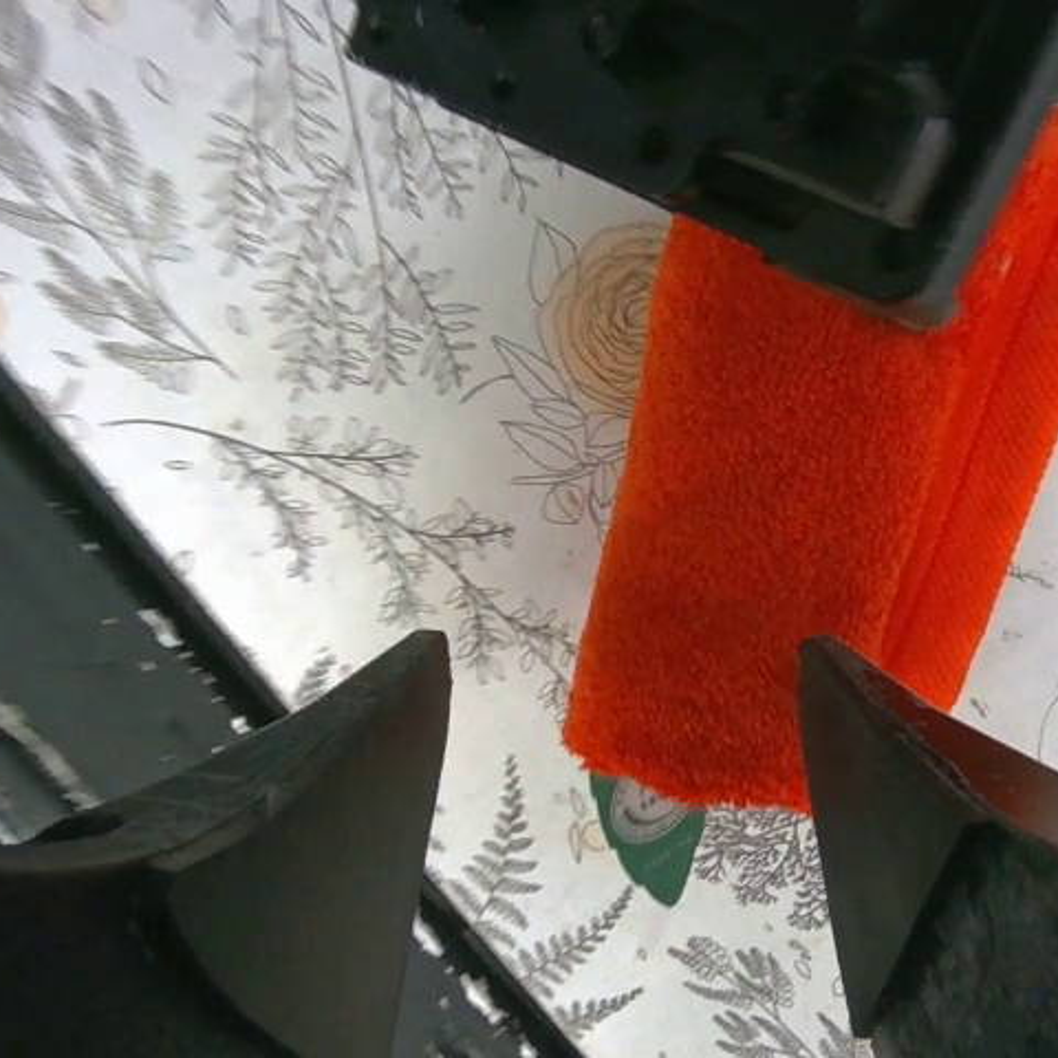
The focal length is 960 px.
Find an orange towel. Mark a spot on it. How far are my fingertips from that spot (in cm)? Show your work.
Where the fingertips would meet: at (620, 652), depth ≈ 14.9 cm
Orange towel: at (840, 439), depth ≈ 16.5 cm
Forward = object depth - fingertip depth = 16.5 - 14.9 = 1.6 cm
Right of the fingertips ≈ 3.8 cm
Down from the fingertips ≈ -3.5 cm
Total distance = sqrt(forward^2 + right^2 + down^2) = sqrt(1.6^2 + 3.8^2 + (-3.5)^2) = 5.4 cm
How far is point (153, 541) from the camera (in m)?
0.205
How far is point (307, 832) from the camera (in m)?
0.084
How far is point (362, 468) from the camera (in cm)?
20.2
